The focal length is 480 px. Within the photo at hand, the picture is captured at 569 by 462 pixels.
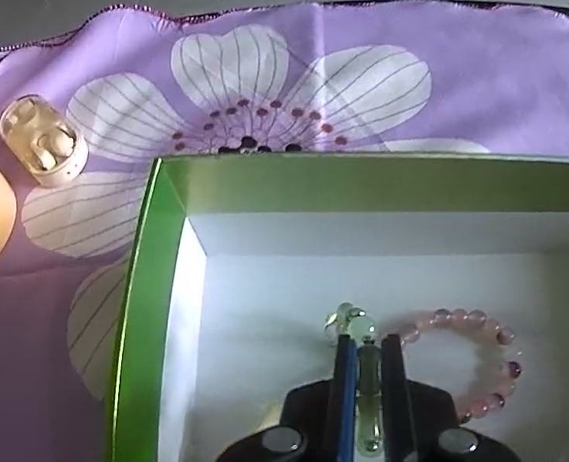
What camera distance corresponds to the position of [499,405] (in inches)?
6.59

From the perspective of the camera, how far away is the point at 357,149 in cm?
24.0

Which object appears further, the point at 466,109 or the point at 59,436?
the point at 466,109

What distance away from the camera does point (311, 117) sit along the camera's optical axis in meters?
0.249

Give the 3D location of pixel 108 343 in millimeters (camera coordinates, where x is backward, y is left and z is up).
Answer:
(-198, 80, -49)

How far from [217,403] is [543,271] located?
155mm

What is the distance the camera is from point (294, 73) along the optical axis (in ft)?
0.885

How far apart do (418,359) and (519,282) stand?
0.195 ft

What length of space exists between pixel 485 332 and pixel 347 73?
0.166 metres

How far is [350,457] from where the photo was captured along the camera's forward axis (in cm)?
8.0

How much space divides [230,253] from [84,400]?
94 mm

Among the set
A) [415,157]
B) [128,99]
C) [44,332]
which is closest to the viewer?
[415,157]

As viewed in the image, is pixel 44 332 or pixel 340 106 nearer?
pixel 44 332

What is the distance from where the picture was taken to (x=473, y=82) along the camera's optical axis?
260 mm

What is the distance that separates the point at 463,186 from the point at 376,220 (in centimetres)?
3.7

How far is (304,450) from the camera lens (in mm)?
78

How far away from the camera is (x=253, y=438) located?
8.1 centimetres

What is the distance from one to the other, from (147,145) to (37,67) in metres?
0.130

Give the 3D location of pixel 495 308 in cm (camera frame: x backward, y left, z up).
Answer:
(-18.9, -9.0, -3.4)

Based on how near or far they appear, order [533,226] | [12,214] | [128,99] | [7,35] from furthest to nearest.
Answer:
[7,35] > [128,99] > [12,214] > [533,226]

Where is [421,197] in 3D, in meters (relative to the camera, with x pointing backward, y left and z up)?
(-0.164, -0.049, 0.012)

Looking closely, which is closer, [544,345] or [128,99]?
[544,345]

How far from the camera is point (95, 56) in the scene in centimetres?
28.7
